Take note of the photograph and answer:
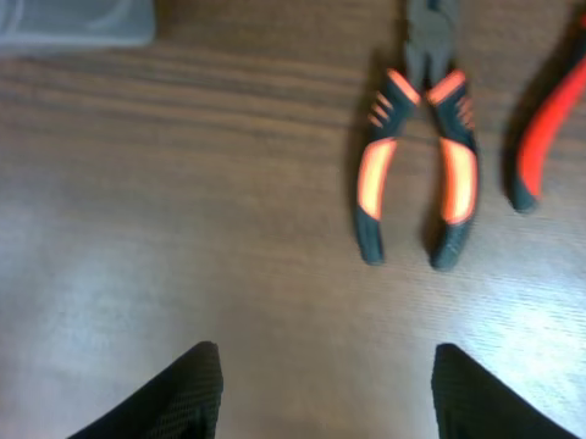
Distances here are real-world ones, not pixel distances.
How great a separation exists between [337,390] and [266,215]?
0.117 meters

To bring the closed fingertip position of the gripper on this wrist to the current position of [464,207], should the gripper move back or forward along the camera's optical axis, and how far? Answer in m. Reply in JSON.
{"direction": "forward", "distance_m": 0.079}

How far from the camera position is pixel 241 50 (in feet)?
0.624

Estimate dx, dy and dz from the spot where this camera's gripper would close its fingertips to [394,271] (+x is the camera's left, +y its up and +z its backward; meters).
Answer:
(-0.047, 0.007, -0.113)

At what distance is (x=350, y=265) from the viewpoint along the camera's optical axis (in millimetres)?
212

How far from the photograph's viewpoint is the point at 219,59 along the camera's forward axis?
0.194 metres

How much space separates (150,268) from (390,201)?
0.473 feet

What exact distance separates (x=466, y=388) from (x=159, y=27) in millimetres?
201

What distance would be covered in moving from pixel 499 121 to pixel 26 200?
0.861 ft

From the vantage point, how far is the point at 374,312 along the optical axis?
21.7 cm

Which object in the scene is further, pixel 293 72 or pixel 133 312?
pixel 133 312

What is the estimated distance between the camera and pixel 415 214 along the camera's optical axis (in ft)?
0.641

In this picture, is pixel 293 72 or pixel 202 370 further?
pixel 293 72

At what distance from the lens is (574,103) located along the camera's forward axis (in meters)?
0.164

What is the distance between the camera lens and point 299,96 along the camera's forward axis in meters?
0.191

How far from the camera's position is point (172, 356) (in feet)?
0.846

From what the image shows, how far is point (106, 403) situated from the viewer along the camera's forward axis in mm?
283

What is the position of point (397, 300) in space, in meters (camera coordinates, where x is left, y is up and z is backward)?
(-0.057, -0.044, -0.212)

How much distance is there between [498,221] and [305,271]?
0.103m

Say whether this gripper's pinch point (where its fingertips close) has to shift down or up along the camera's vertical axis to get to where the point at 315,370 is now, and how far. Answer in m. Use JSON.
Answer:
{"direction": "down", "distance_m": 0.056}

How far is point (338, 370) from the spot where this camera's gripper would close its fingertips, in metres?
0.151

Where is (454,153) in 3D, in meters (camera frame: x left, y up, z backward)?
(-0.071, 0.029, -0.167)

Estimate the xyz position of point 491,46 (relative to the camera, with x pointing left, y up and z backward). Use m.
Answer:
(-0.087, 0.076, -0.165)

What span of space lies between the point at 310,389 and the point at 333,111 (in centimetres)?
16.6

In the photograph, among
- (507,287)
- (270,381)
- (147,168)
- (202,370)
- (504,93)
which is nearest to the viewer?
(202,370)

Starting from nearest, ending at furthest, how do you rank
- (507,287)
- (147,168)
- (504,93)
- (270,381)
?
(504,93), (507,287), (147,168), (270,381)

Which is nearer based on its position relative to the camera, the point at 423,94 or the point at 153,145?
the point at 423,94
